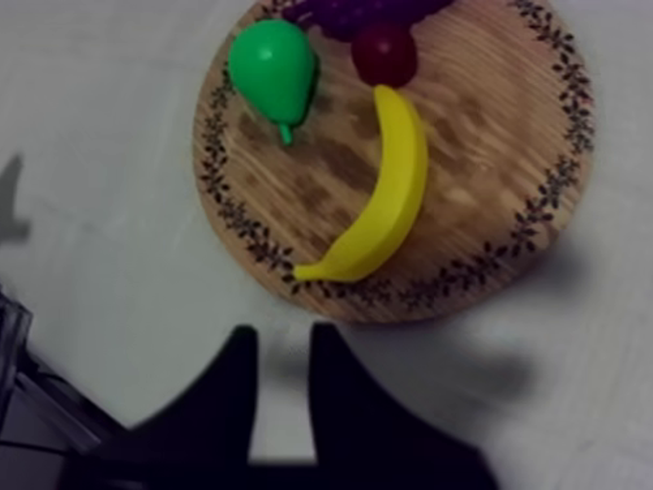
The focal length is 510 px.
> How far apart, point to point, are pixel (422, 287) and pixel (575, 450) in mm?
153 millimetres
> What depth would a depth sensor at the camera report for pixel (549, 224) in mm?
304 millimetres
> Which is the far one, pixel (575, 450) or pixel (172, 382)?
pixel (172, 382)
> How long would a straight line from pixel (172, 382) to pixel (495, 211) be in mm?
273 millimetres
